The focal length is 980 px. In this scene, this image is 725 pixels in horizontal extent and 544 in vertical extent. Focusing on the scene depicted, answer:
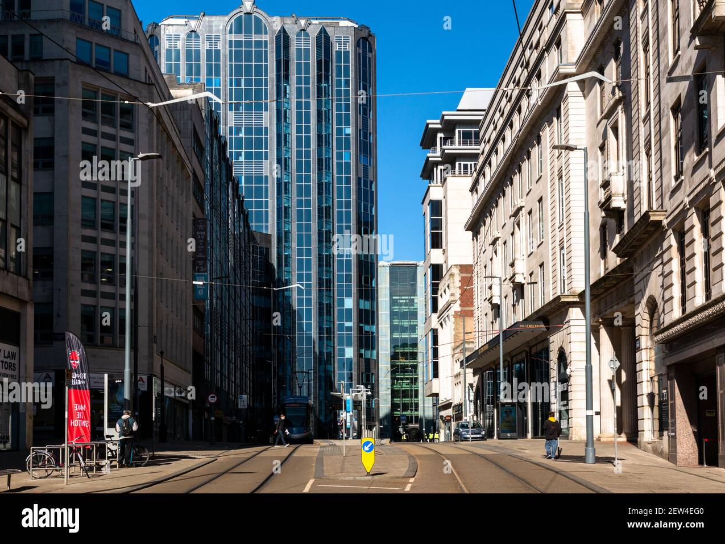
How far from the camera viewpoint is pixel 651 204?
120 ft

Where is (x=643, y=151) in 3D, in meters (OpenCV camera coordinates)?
(10.96, -4.69, 38.06)

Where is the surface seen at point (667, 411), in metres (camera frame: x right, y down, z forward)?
(10.06, 4.60, 32.15)

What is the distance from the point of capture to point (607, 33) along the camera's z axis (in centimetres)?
4593

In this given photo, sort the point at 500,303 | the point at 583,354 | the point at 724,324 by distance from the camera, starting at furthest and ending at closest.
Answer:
1. the point at 500,303
2. the point at 583,354
3. the point at 724,324

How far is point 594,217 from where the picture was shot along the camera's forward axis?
4893 centimetres

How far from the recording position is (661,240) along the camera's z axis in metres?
34.4

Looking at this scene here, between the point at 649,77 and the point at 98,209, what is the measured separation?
116 feet

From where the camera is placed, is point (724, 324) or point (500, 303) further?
point (500, 303)

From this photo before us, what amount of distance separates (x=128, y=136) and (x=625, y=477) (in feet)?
144

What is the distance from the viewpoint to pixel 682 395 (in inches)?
1211

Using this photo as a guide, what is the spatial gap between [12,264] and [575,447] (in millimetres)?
25089

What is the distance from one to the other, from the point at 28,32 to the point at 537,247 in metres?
34.0

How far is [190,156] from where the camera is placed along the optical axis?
79379 mm

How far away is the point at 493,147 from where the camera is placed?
77.7 meters

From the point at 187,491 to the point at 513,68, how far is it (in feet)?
179

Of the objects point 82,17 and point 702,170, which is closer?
point 702,170

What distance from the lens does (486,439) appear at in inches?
3049

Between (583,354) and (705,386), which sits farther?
(583,354)

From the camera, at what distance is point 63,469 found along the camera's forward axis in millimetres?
27112

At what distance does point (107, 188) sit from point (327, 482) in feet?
131
